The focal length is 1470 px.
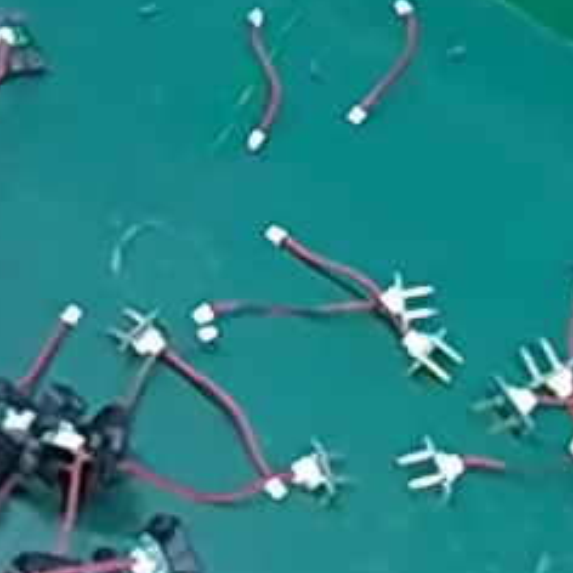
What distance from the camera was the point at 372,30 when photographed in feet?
1.579

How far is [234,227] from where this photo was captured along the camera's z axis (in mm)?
432

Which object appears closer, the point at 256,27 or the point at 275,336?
the point at 275,336

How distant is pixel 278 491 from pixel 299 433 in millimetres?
18

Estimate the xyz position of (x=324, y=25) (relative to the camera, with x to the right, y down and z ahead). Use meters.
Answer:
(0.013, -0.086, 0.482)

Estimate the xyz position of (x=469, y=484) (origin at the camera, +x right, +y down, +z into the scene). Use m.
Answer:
(0.047, 0.051, 0.390)

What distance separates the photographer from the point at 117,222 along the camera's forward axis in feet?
1.416

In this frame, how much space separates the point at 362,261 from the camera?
0.428m

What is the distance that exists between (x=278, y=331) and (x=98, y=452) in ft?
0.218

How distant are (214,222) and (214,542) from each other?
4.01 inches

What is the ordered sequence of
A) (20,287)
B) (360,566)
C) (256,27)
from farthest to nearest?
(256,27), (20,287), (360,566)

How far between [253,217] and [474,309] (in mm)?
70

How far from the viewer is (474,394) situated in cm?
40.4

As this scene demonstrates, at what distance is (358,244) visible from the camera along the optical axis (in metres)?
0.431

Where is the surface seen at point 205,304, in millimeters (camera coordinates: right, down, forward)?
(-23, 5, 413)

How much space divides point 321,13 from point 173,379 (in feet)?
0.490

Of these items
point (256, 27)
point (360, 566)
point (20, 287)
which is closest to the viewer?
point (360, 566)

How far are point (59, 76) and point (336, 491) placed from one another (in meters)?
0.166

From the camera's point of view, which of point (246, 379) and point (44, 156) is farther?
point (44, 156)

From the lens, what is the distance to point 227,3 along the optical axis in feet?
1.597

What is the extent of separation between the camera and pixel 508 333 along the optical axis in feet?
1.362

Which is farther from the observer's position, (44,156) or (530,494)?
(44,156)

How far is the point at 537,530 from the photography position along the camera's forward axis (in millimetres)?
386
